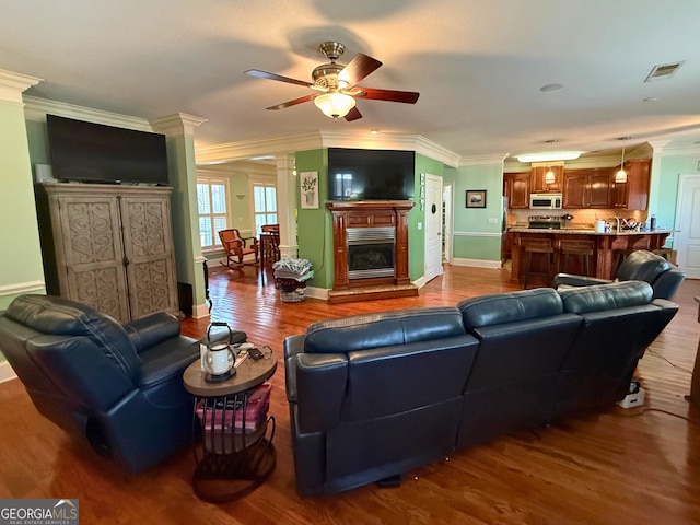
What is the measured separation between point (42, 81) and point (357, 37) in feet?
9.30

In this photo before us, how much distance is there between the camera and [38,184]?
3.54 m

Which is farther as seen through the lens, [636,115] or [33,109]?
[636,115]

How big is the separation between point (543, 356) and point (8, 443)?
3.30 m

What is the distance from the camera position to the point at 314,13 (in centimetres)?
207

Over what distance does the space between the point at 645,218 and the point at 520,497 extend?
7567 millimetres

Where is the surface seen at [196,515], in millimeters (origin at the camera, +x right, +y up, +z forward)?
(-735, -1211, 1689)

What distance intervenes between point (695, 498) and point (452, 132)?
4.85 meters

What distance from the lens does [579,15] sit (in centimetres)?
211

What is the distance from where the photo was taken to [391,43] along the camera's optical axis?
8.02 ft

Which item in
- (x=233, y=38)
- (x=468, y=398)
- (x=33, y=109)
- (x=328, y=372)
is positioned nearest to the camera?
(x=328, y=372)

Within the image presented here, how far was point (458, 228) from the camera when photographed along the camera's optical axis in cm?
858

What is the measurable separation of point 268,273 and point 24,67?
527cm

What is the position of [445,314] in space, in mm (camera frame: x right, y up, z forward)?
(485, -263, 1790)

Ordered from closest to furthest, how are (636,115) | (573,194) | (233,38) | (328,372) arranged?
1. (328,372)
2. (233,38)
3. (636,115)
4. (573,194)

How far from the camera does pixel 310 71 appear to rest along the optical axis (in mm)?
2953

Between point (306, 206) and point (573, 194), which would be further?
point (573, 194)

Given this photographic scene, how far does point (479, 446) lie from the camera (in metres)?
2.17

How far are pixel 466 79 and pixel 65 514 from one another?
13.1ft

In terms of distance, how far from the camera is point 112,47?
8.12 ft

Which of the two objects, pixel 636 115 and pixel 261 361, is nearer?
pixel 261 361

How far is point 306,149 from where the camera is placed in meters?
5.46

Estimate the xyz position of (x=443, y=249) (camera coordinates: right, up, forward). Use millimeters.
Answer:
(2395, 322, 9047)
